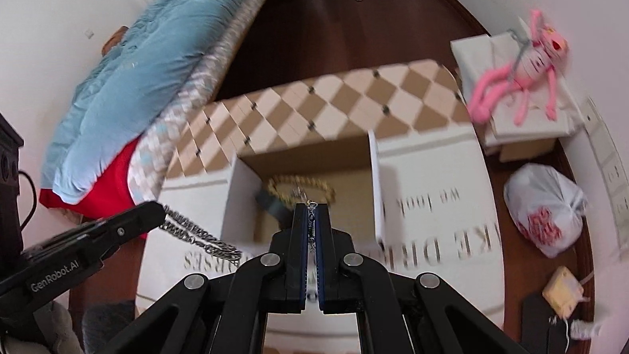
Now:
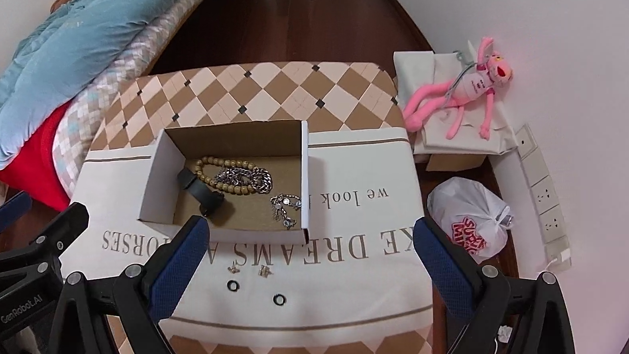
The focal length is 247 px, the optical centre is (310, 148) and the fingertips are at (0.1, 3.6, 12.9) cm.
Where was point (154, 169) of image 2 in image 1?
[231, 192]
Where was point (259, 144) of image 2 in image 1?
[329, 158]
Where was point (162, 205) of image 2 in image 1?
[242, 226]
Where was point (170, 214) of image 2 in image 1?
[250, 233]
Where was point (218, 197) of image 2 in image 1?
[295, 214]
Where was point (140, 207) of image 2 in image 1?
[220, 229]
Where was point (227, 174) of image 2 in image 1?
[301, 191]
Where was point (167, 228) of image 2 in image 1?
[249, 246]
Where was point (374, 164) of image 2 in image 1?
[444, 165]
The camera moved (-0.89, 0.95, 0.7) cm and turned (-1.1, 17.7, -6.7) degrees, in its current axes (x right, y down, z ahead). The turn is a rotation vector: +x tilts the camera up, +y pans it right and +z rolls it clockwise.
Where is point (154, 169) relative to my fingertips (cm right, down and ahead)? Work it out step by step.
Same point in image 1: (231, 192)
Lens distortion: too large to triangulate
Depth ≈ 24.2 cm
Right of the camera ≈ -18.0 cm
Down from the camera ≈ 2.4 cm
Offset = (right, down, depth) − fingertips = (-18.0, 2.4, 24.2) − (0.1, 3.6, 12.9) = (-18.1, -1.2, 11.3) cm
If I closed now, would that point be between the fingertips? no
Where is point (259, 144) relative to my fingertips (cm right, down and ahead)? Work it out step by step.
Same point in image 1: (329, 158)
Lens distortion: small
Without the rotation = (329, 158) rotated by (1.1, -17.7, 6.7) degrees = (251, 151)
Disparity in x = 251 − 259 = -8 px, too small to triangulate
Depth ≈ 29.9 cm
Right of the camera = (x − centre x) × depth ÷ focal length = (259 − 310) × 29.9 ÷ 247 = -6.2 cm
Down from the camera = (y − centre y) × depth ÷ focal length = (144 − 148) × 29.9 ÷ 247 = -0.5 cm
Offset = (right, down, depth) − fingertips = (-6.2, -0.5, 29.9) − (0.1, 3.6, 12.9) = (-6.3, -4.1, 17.0) cm
If I closed now, would that point be between the fingertips? no
